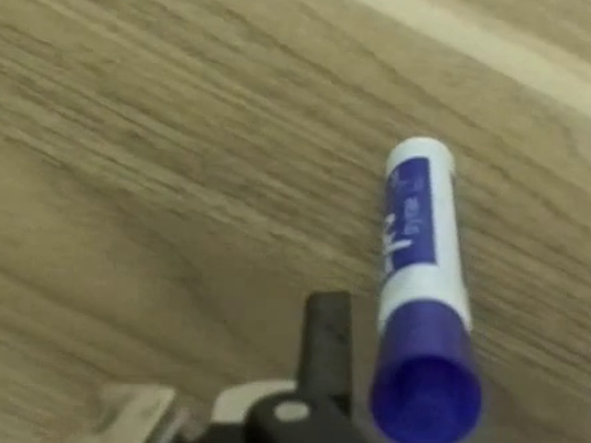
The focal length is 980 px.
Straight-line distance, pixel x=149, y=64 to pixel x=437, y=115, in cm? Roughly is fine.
7 centimeters.
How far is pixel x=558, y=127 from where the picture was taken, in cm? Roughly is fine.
24 centimeters.
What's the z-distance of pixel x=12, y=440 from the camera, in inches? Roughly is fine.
12 inches.
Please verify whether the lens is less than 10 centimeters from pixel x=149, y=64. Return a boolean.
False
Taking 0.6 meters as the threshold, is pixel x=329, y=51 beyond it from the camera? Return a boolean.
False
